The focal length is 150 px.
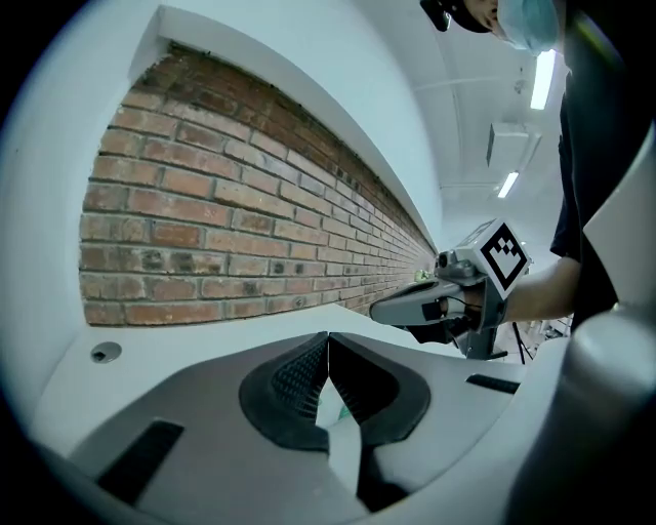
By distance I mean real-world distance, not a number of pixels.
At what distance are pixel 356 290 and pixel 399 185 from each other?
0.677 meters

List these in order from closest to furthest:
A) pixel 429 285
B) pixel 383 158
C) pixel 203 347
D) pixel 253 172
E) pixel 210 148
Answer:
pixel 429 285 < pixel 203 347 < pixel 210 148 < pixel 253 172 < pixel 383 158

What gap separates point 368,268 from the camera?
91.8cm

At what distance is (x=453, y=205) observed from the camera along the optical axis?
3689mm

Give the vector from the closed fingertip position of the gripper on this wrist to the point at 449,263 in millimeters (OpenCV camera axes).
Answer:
(146, -49, 60)

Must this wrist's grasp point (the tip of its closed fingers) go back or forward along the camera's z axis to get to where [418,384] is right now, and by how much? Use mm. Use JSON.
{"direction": "back", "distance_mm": 65}

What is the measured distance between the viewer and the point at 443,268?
0.182 metres

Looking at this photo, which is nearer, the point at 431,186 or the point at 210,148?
the point at 210,148

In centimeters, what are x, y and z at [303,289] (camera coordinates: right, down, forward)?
(-9.3, 11.0, 55.4)

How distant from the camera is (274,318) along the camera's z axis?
45.2 cm

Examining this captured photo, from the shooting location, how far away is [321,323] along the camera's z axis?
48.4 centimetres

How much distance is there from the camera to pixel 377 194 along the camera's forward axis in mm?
902

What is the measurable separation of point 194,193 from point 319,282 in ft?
1.629

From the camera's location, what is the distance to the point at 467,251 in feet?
0.461

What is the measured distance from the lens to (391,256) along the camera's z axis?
3.935ft

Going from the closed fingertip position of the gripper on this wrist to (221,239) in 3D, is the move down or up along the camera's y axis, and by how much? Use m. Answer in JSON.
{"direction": "up", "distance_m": 0.103}

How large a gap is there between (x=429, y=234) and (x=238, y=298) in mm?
2325

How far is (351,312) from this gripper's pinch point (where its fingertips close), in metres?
0.545

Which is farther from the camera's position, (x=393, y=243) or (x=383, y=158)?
(x=393, y=243)

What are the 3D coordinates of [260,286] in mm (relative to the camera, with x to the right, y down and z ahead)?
(-200, 79, 426)

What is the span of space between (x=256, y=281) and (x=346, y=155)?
2.167 feet

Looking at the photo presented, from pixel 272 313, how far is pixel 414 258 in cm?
198.4

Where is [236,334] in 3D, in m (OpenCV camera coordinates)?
(-0.225, 0.182, 0.320)

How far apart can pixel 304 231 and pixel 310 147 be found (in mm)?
312

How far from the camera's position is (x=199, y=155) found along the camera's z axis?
25.3cm

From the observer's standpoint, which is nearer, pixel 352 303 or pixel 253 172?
pixel 253 172

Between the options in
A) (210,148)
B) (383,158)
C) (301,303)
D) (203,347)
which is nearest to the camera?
(203,347)
